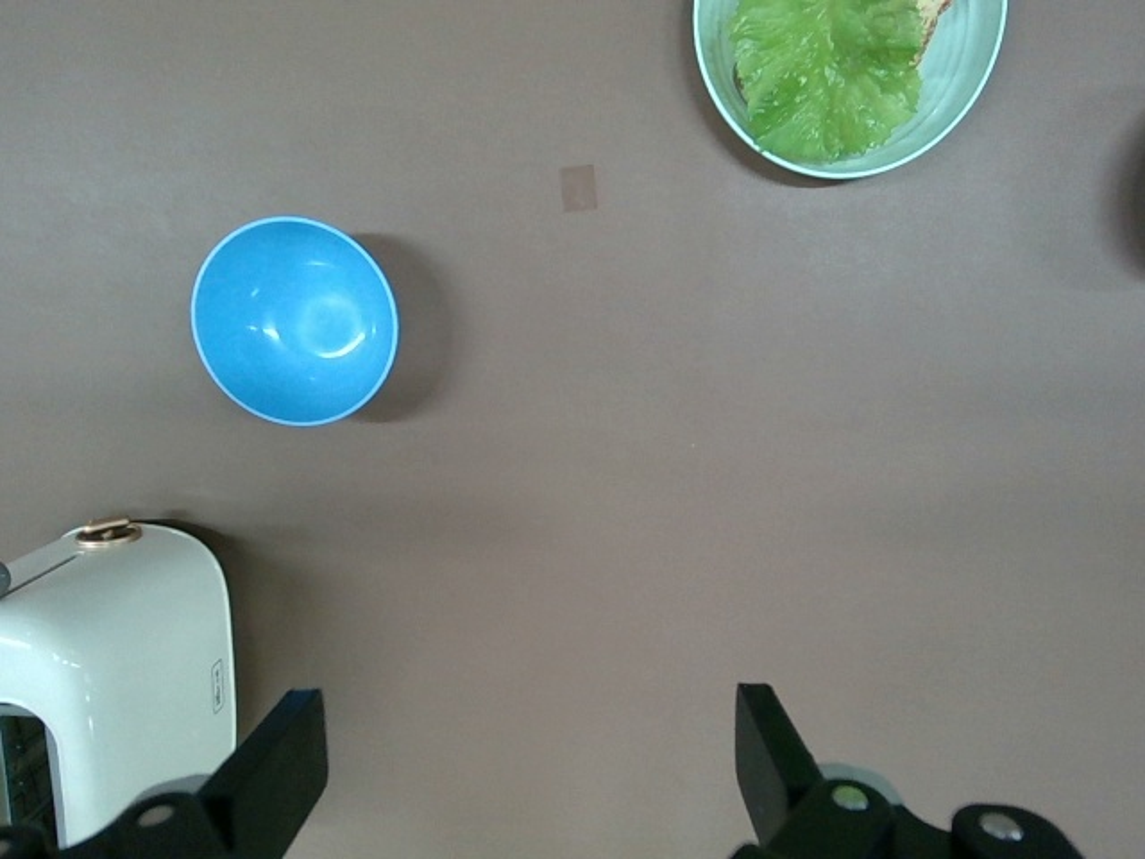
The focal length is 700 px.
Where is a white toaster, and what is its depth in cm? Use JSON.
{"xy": [106, 673], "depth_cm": 40.7}
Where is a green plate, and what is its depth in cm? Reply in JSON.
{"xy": [966, 77], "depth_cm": 45.0}
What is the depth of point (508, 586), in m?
0.55
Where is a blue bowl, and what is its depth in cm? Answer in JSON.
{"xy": [294, 323], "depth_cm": 49.3}
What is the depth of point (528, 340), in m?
0.51
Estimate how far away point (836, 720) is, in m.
0.56
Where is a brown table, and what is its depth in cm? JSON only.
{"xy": [680, 467], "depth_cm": 52.3}
